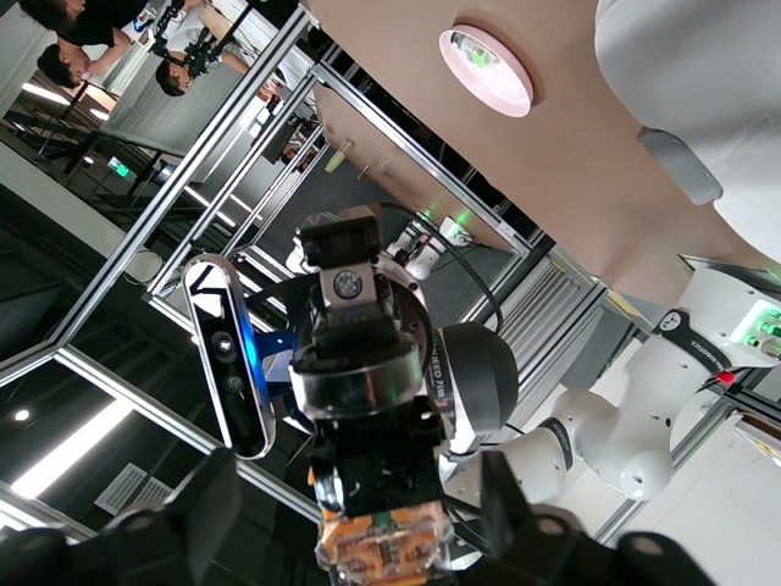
1. how far is the switch at (381,537) away from the gripper tips
Use mm. Just the number.
97
